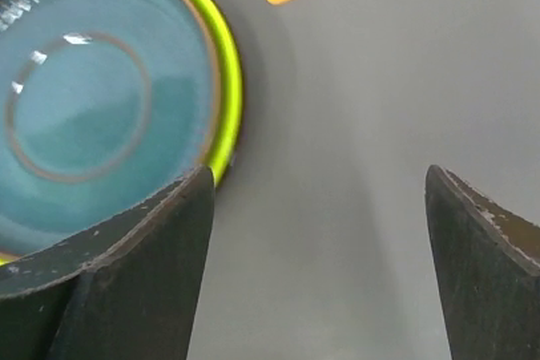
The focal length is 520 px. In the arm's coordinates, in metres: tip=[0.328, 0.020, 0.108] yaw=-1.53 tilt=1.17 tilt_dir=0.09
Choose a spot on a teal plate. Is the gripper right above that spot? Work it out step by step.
Teal plate: pixel (71, 101)
Where the gripper would land: (344, 211)
Gap right in the image ≈ -0.140 m
Gap up in the image ≈ 0.056 m
Image right, in the arm's axes = (cos(yaw), sin(yaw)) = (cos(-1.53), sin(-1.53)) = (0.041, -0.999)
Image up, in the arm's axes = (-sin(yaw), cos(yaw)) = (0.999, 0.041)
Move = gap right · image right + gap up · image up = -0.140 · (0.041, -0.999) + 0.056 · (0.999, 0.041) = (0.050, 0.142) m
Target = tip + move = (0.328, 0.020) + (0.050, 0.142) = (0.378, 0.162) m
Length of the move = √(0.050² + 0.142²) = 0.151 m
Lined up (within 0.02 m)? 0.151 ≥ 0.02, so no
